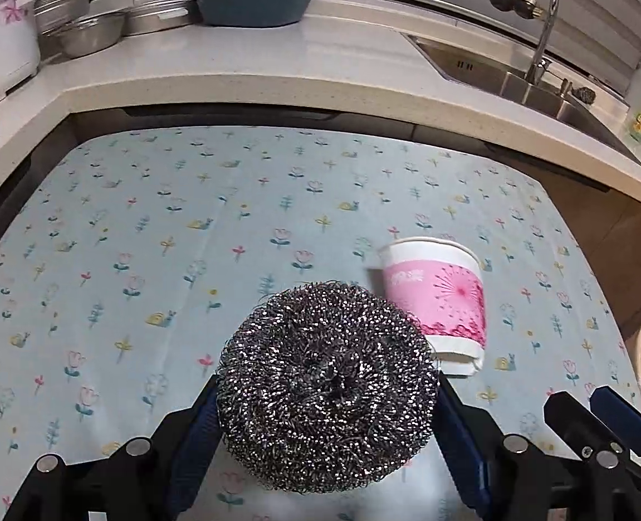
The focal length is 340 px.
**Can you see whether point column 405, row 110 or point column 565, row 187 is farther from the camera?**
point column 565, row 187

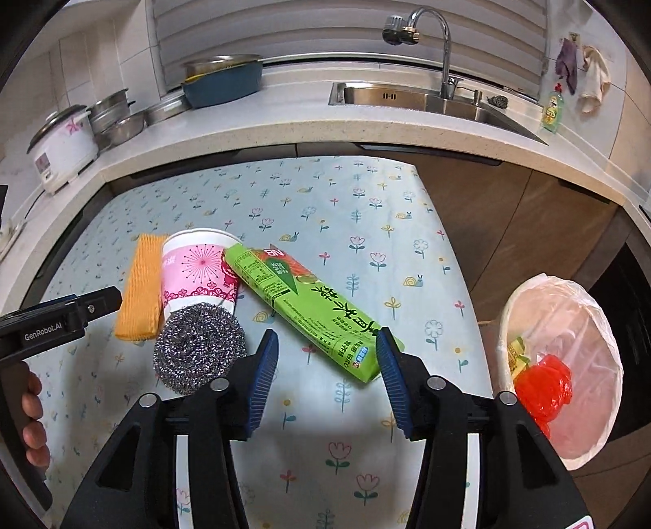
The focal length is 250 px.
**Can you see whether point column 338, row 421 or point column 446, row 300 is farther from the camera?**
point column 446, row 300

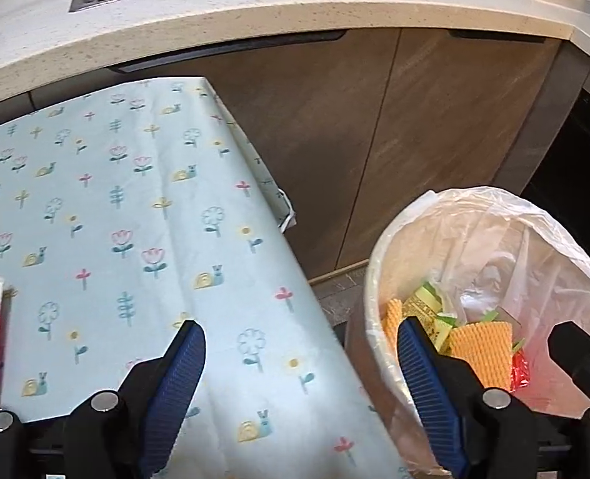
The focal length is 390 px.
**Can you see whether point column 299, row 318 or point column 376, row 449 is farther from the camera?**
point column 299, row 318

